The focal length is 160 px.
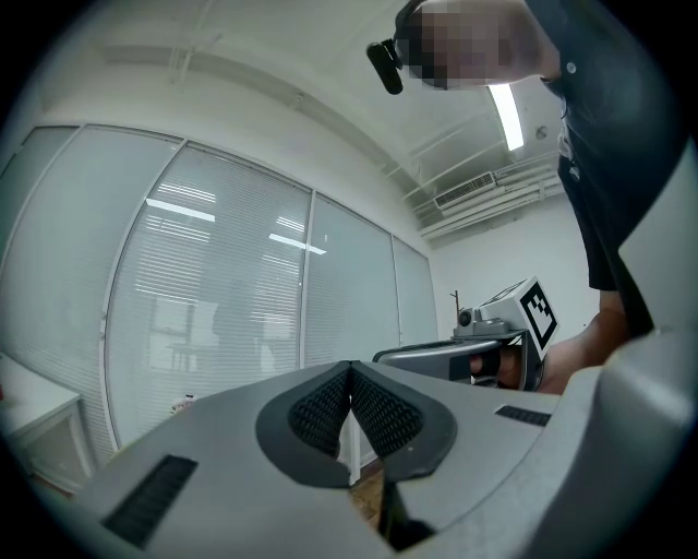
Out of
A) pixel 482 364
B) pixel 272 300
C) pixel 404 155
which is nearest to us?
pixel 482 364

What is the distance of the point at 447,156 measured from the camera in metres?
1.835

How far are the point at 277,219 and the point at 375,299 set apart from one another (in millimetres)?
1066

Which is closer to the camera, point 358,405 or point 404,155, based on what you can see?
point 358,405

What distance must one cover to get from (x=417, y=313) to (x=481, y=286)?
44.12 inches

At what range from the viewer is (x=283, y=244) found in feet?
3.481

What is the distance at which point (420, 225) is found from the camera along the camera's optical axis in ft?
9.005

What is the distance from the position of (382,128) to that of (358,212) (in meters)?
1.200

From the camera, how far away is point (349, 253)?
1.441 m

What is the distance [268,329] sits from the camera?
0.883 m

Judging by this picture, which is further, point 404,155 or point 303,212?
point 404,155

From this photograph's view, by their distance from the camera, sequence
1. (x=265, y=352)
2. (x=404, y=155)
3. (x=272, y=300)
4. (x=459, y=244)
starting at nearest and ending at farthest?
(x=265, y=352)
(x=272, y=300)
(x=404, y=155)
(x=459, y=244)

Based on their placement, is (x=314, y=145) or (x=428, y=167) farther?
(x=428, y=167)

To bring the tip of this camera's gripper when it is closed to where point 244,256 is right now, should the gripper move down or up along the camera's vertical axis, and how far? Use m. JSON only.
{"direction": "up", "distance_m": 0.202}

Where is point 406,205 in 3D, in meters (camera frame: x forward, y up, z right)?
(2.546, 1.262, 0.943)

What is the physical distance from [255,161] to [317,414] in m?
1.540

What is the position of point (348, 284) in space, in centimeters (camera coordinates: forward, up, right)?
(134.5, -2.9, -1.3)

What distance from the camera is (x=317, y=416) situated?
0.066 meters

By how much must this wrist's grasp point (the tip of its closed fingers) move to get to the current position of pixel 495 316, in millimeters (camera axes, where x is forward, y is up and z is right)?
(27, 17, 144)

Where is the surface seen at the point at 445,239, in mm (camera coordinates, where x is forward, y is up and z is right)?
(2566, 712, 1644)

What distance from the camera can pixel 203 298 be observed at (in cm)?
68.9

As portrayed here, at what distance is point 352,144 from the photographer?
76.96 inches

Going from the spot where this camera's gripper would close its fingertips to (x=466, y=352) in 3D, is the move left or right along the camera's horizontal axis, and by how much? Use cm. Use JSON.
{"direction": "right", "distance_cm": 9.0}

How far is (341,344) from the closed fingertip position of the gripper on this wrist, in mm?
1138

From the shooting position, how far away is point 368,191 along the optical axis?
1893 millimetres

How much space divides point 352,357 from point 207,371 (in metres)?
0.956

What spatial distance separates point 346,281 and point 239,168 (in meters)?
1.207
